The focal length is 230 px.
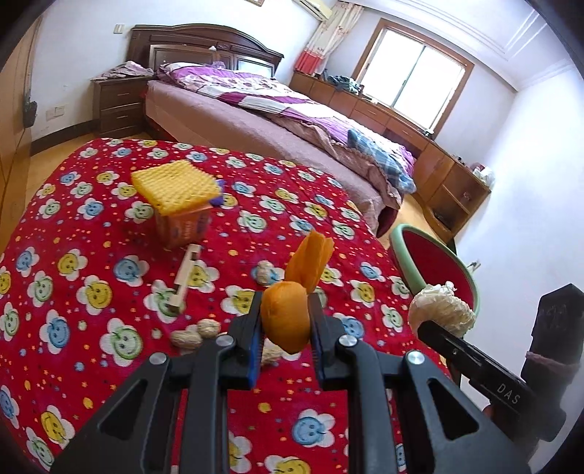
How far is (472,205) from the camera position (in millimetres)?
1799

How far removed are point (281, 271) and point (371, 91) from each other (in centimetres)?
379.2

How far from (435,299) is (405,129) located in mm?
3123

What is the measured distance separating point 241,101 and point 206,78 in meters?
0.639

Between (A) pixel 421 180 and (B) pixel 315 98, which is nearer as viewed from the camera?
(A) pixel 421 180

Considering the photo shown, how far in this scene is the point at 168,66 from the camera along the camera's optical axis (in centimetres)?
117.5

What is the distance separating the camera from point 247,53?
1940mm

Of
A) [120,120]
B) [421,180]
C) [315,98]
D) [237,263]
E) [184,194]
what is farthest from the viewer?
[315,98]

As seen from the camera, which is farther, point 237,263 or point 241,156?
point 241,156

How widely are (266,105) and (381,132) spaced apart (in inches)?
88.05

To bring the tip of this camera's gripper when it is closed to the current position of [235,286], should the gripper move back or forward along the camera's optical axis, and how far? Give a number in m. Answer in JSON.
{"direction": "forward", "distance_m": 0.080}

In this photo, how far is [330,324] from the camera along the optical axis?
3.58 inches

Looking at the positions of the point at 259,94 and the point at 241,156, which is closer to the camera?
the point at 241,156

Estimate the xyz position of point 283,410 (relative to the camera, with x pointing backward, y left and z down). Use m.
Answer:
(-0.141, 0.005, 0.134)

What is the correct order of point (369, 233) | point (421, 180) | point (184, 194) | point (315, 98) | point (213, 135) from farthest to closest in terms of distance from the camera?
point (315, 98)
point (421, 180)
point (213, 135)
point (369, 233)
point (184, 194)

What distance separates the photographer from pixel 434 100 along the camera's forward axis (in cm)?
233.9

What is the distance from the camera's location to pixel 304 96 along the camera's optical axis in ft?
7.185

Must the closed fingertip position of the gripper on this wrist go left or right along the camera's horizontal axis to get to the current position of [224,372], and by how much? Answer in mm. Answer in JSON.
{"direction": "left", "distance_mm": 21}

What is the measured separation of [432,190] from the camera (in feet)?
7.638

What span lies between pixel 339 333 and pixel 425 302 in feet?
0.367

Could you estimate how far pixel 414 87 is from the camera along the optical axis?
242.8 cm

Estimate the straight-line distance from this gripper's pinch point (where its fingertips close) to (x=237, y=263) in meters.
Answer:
0.115

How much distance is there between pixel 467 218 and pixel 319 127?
6.530 feet

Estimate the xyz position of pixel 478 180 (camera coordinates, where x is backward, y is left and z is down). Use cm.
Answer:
(-164.2, -194.9, -62.8)

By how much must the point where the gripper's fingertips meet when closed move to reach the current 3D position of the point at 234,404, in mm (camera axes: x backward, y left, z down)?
(-2, 41, 89)

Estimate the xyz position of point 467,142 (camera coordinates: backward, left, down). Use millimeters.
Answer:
(-2221, -2547, -1421)

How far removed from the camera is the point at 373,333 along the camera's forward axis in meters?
0.224
